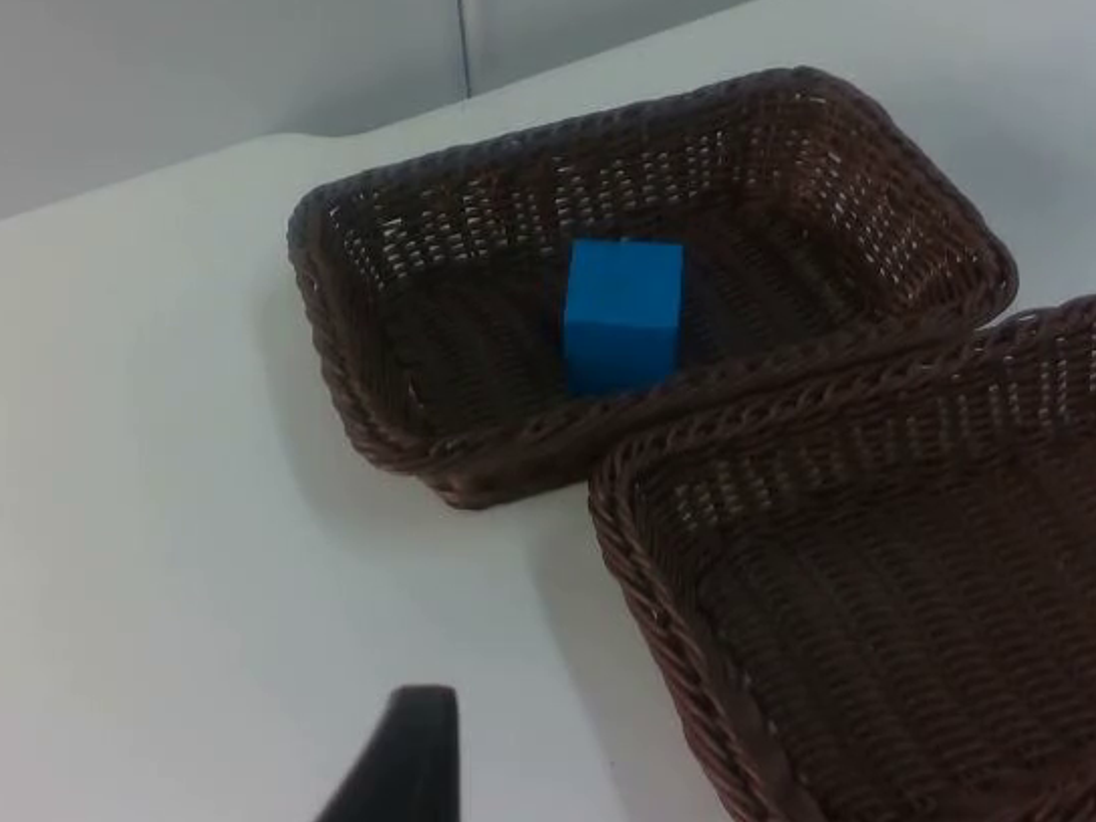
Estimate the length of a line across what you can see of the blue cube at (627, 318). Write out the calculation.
True size: about 4.9 cm
Endpoints: (564, 316), (679, 320)
Apparent size = sqrt((679 - 564)^2 + (320 - 316)^2) = 115 px
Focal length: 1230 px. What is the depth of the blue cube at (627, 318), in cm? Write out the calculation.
Distance from the camera = focal length * true size / apparent size = 1230 * 4.9 / 115 = 52.4 cm
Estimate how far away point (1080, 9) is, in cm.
76.8
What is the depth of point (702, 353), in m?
0.578
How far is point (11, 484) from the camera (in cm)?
57.9
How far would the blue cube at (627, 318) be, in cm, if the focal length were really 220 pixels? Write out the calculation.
Distance from the camera = focal length * true size / apparent size = 220 * 4.9 / 115 = 9.4 cm
